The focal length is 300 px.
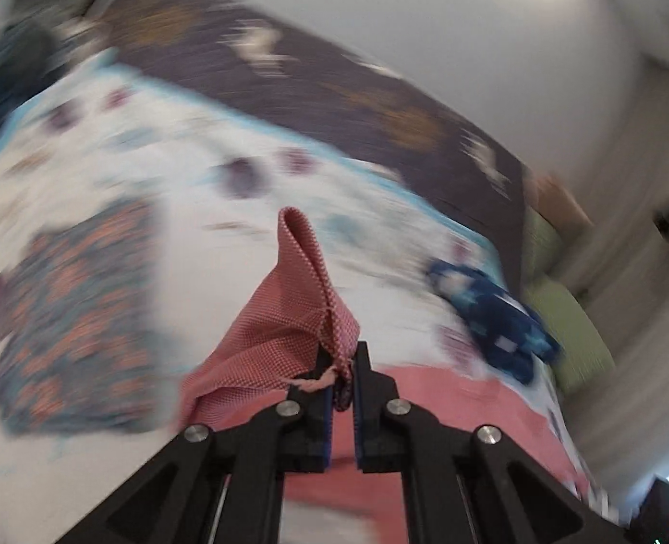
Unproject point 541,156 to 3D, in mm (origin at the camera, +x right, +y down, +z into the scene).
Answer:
(1062, -604, 1162)

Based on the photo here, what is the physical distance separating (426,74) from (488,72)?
30.5 centimetres

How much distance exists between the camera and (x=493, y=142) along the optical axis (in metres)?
1.068

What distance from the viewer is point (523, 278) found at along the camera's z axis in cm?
103.7

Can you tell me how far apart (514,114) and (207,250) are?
1399 mm

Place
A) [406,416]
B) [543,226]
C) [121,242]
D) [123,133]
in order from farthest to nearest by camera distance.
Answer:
1. [543,226]
2. [123,133]
3. [121,242]
4. [406,416]

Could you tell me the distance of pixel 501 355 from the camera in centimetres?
43.2

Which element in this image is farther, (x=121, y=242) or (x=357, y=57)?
(x=357, y=57)

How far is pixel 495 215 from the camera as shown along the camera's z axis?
3.292 ft

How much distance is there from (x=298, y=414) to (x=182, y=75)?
0.908 metres

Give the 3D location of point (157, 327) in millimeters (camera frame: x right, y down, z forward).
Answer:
(-177, 55, 254)

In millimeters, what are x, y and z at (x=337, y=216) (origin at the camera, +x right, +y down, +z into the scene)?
(7, -125, 651)

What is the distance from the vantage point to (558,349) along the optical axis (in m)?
0.429

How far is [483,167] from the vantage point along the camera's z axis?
1012 mm

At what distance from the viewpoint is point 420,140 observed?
0.904 metres

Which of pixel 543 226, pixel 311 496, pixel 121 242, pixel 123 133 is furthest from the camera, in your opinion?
pixel 543 226

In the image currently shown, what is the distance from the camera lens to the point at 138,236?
302mm

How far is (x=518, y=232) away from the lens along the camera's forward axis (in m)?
1.052

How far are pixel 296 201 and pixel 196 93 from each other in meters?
0.449

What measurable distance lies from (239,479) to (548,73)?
5.505ft

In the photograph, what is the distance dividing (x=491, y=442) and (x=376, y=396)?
40 mm

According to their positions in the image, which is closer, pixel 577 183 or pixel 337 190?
pixel 337 190

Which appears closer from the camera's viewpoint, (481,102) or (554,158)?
(481,102)
